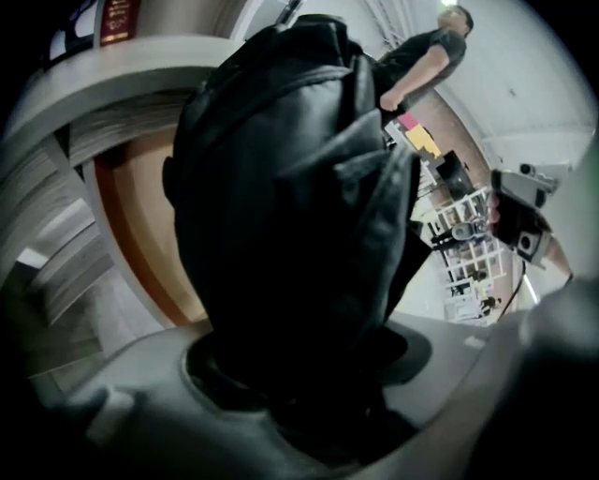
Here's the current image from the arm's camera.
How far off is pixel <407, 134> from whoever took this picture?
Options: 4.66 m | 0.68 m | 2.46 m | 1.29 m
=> 1.29 m
